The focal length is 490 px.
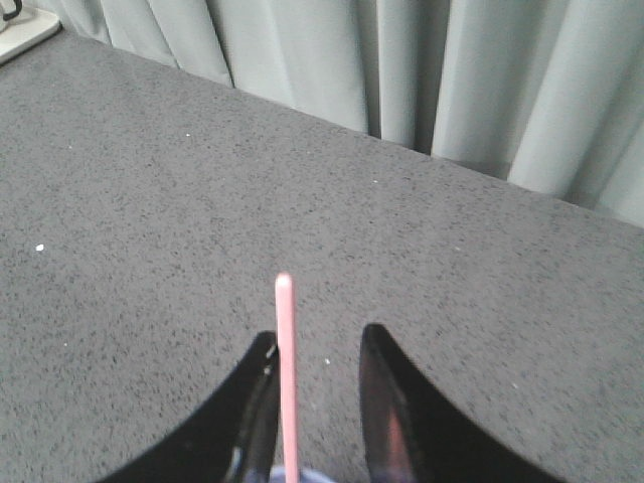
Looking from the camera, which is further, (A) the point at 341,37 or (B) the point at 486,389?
(A) the point at 341,37

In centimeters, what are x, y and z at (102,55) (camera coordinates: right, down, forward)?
(-31.2, -25.0, 71.9)

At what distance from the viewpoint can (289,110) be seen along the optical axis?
60.0cm

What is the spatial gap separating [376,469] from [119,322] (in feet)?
1.23

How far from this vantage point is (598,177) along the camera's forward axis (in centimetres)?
47.4

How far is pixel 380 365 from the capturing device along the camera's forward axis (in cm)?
9.3

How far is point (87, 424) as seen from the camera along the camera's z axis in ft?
1.21

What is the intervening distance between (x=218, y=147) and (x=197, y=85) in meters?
0.13

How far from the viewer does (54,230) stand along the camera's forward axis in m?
0.50

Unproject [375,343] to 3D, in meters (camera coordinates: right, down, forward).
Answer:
(0.012, 0.023, 0.102)

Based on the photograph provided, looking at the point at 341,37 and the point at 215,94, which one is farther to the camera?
the point at 215,94

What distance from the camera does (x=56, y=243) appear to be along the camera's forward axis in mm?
489

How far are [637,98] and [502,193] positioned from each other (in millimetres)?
133

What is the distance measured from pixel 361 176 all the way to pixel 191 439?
0.46m

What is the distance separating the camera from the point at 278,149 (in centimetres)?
55.5

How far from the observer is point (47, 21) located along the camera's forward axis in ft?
2.54

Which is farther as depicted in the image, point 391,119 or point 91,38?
point 91,38

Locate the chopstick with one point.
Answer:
[287, 373]
